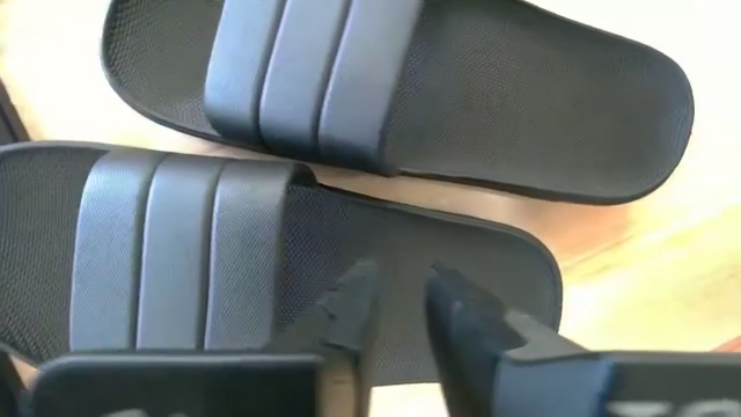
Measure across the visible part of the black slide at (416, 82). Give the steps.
Physical span ≈ 26.1 cm
Opposite edges: (103, 37), (692, 123)
Span in the image = √((692 − 103)² + (123 − 37)²) = 595 px
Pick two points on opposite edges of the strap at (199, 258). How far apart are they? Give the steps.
Physical span ≈ 7.3 cm
Opposite edges: (75, 247), (280, 266)
Span in the image = √((280 − 75)² + (266 − 247)²) = 206 px
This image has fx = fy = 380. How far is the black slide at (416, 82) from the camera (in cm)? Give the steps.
Depth = focal length × physical span / span in the image = 380 × 26.1 / 595 = 16.7 cm
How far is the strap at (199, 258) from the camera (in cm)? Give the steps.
Depth = focal length × physical span / span in the image = 380 × 7.3 / 206 = 13.5 cm
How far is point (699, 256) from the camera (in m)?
0.207
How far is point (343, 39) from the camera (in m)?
0.127
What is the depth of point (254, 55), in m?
0.133
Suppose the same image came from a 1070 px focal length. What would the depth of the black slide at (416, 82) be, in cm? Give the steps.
Depth = focal length × physical span / span in the image = 1070 × 26.1 / 595 = 46.9 cm
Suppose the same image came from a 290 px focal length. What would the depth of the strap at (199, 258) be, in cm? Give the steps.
Depth = focal length × physical span / span in the image = 290 × 7.3 / 206 = 10.3 cm
